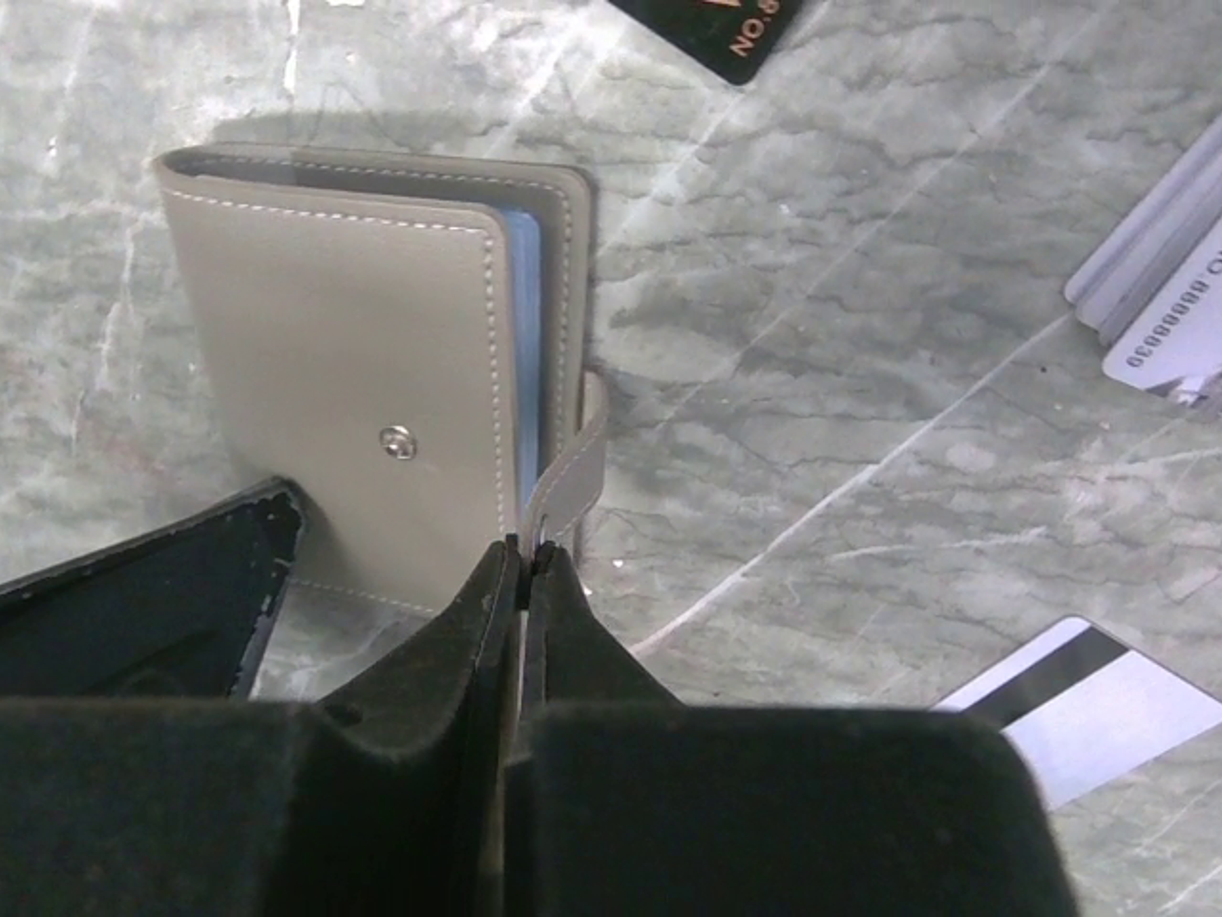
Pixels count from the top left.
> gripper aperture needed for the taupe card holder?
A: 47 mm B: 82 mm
B
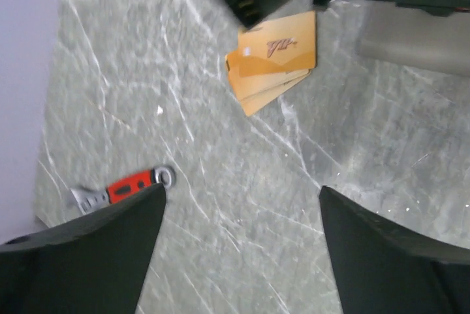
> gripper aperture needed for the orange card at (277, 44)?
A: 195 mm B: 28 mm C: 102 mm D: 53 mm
D
